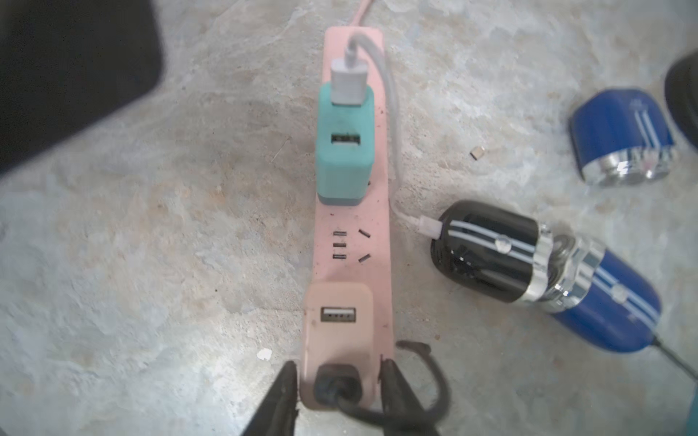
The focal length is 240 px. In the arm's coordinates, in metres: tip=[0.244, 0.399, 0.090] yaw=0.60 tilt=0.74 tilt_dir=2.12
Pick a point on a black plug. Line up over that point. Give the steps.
Black plug: pixel (338, 380)
Where the gripper would land: (339, 370)
Gap right in the image ≈ -0.001 m
Gap up in the image ≈ 0.001 m
Image right, in the arm's axes = (cos(yaw), sin(yaw)) = (cos(0.60), sin(0.60)) = (0.825, 0.565)
Image up, in the arm's axes = (-sin(yaw), cos(yaw)) = (-0.565, 0.825)
Move = gap right · image right + gap up · image up = -0.001 · (0.825, 0.565) + 0.001 · (-0.565, 0.825) = (-0.001, 0.000) m
New position = tip + move = (0.244, 0.399) + (-0.001, 0.000) = (0.243, 0.399) m
Length of the move = √((-0.001)² + 0.000²) = 0.001 m
Already lined up (within 0.02 m)? 0.001 < 0.02, so yes
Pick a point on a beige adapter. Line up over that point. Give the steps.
Beige adapter: pixel (333, 341)
Where the gripper would land: (339, 370)
Gap right in the image ≈ -0.003 m
Gap up in the image ≈ 0.012 m
Image right, in the arm's axes = (cos(yaw), sin(yaw)) = (cos(0.60), sin(0.60)) = (0.825, 0.565)
Image up, in the arm's axes = (-sin(yaw), cos(yaw)) = (-0.565, 0.825)
Move = gap right · image right + gap up · image up = -0.003 · (0.825, 0.565) + 0.012 · (-0.565, 0.825) = (-0.009, 0.008) m
New position = tip + move = (0.244, 0.399) + (-0.009, 0.008) = (0.235, 0.407) m
Length of the move = √((-0.009)² + 0.008²) = 0.012 m
Already lined up (within 0.02 m)? 0.012 < 0.02, so yes
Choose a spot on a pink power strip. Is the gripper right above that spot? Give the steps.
Pink power strip: pixel (364, 220)
Where the gripper would land: (339, 370)
Gap right in the image ≈ 0.014 m
Gap up in the image ≈ 0.065 m
Image right, in the arm's axes = (cos(yaw), sin(yaw)) = (cos(0.60), sin(0.60)) = (0.825, 0.565)
Image up, in the arm's axes = (-sin(yaw), cos(yaw)) = (-0.565, 0.825)
Move = gap right · image right + gap up · image up = 0.014 · (0.825, 0.565) + 0.065 · (-0.565, 0.825) = (-0.025, 0.062) m
New position = tip + move = (0.244, 0.399) + (-0.025, 0.062) = (0.219, 0.461) m
Length of the move = √((-0.025)² + 0.062²) = 0.067 m
Lined up (within 0.02 m)? 0.067 ≥ 0.02, so no
